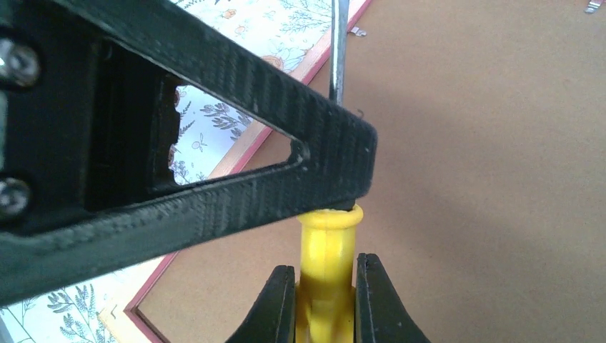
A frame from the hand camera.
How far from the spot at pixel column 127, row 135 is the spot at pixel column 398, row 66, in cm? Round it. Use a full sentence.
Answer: Measured in 3D, the distance from the spot at pixel column 398, row 66 to the spot at pixel column 127, row 135 is 24 cm.
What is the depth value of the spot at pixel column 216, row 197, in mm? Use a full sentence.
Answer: Seen from the camera, the spot at pixel column 216, row 197 lies at a depth of 57 mm.
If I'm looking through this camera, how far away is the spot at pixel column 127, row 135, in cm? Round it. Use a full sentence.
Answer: From the lens, the spot at pixel column 127, row 135 is about 8 cm away.
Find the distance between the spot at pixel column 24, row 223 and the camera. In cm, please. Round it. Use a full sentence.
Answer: The camera is separated from the spot at pixel column 24, row 223 by 5 cm.
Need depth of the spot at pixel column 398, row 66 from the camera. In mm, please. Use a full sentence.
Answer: Measured from the camera, the spot at pixel column 398, row 66 is 267 mm away.
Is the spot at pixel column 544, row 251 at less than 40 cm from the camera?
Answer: yes
